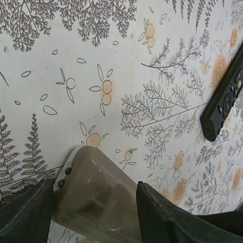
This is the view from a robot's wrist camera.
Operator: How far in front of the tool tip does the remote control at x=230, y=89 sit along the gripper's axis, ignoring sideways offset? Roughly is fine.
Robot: 0.17 m more.
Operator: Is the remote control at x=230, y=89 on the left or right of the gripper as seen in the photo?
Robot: Right.
